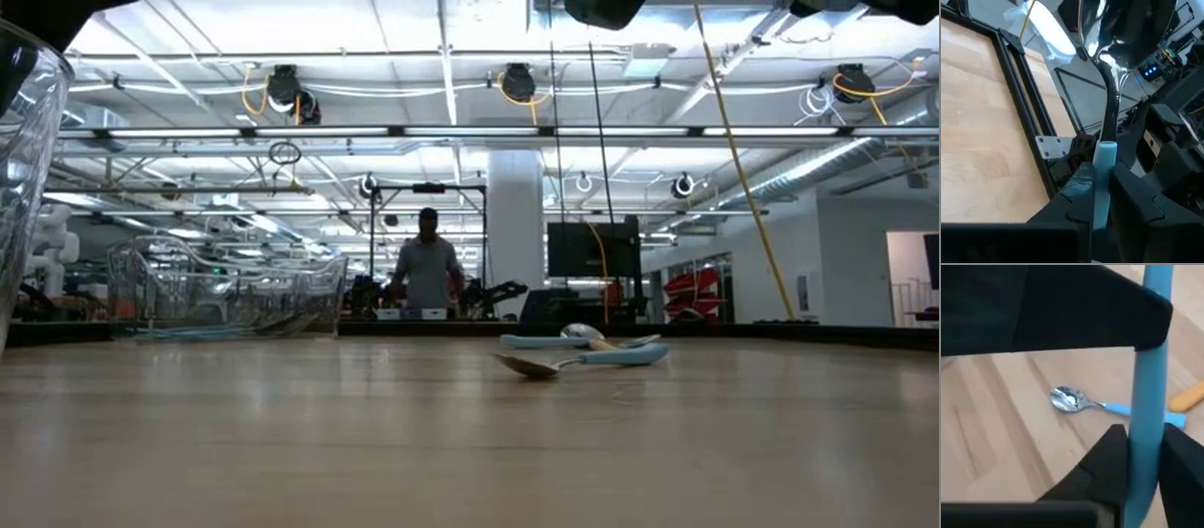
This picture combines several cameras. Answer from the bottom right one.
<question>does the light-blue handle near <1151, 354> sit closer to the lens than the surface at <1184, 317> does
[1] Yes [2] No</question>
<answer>1</answer>
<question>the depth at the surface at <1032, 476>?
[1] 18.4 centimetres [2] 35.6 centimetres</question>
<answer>2</answer>
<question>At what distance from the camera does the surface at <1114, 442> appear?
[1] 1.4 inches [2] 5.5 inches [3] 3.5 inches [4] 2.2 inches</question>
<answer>3</answer>
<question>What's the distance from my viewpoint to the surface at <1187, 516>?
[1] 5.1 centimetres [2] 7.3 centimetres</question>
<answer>2</answer>
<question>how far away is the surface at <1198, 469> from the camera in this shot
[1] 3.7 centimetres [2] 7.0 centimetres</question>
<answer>2</answer>
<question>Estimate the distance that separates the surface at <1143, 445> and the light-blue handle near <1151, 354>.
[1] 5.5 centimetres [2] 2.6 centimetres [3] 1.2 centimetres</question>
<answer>2</answer>
